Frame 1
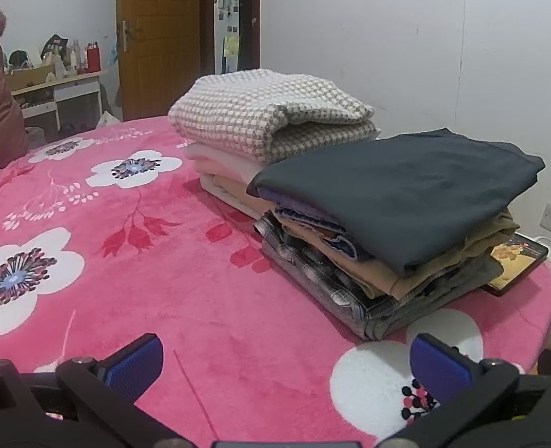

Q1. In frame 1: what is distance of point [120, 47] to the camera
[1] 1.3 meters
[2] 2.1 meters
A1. [2]

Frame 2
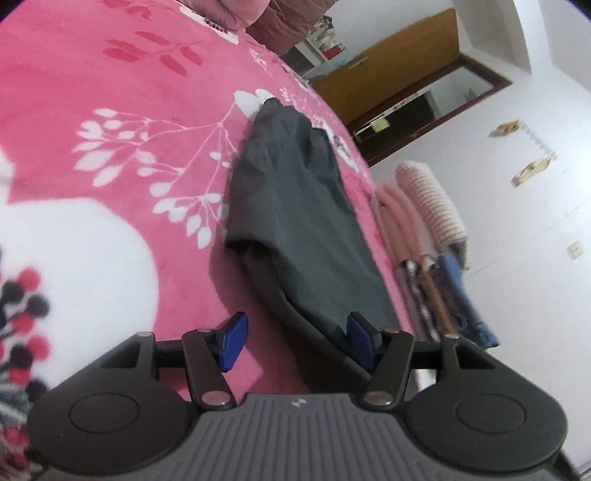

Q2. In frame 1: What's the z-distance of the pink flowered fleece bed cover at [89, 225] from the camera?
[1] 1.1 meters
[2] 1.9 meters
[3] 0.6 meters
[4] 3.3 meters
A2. [3]

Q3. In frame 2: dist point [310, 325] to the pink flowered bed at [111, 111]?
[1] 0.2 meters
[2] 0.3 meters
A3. [1]

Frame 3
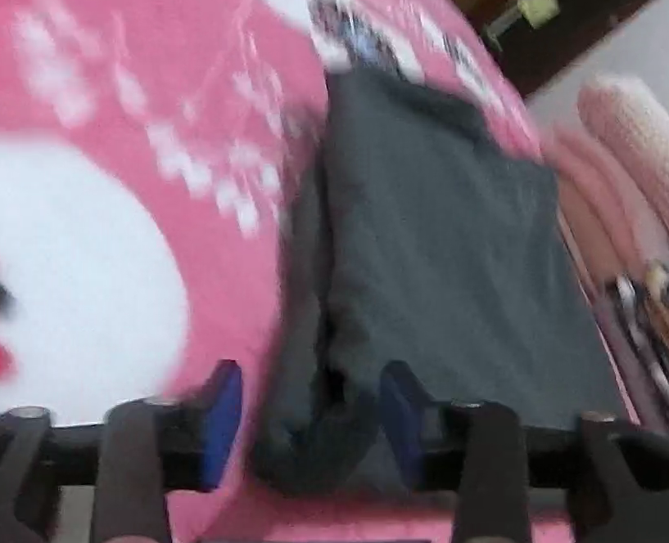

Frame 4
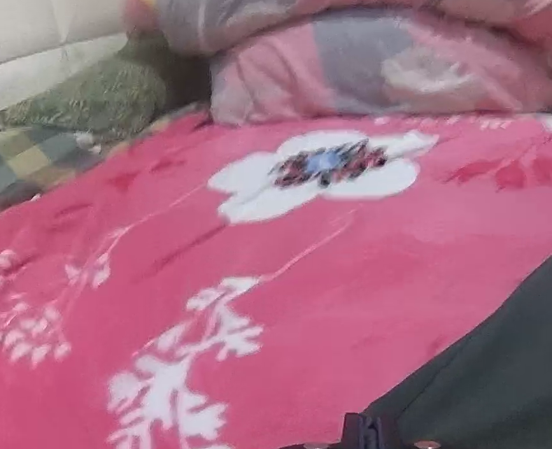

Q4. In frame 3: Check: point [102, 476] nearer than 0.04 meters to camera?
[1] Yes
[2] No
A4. [2]

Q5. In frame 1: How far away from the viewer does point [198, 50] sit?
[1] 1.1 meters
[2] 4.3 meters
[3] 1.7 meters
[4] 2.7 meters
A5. [4]

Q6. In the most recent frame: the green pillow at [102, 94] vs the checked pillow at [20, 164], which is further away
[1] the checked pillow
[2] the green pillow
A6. [2]

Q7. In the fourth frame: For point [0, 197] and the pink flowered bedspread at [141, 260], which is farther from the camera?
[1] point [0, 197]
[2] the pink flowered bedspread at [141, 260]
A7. [1]

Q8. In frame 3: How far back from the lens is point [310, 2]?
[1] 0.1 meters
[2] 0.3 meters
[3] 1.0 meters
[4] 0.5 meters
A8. [4]

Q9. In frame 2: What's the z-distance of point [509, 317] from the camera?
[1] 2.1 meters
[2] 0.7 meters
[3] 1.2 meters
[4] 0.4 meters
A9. [3]

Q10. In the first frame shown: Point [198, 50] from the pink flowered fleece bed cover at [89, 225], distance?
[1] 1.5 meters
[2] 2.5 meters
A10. [2]

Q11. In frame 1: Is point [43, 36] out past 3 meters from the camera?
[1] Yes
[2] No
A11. [2]

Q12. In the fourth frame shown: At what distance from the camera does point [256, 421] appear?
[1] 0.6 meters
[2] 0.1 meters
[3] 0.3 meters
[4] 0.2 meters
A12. [4]

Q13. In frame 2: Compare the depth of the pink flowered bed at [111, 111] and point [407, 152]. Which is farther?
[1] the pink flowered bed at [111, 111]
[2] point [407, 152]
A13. [2]

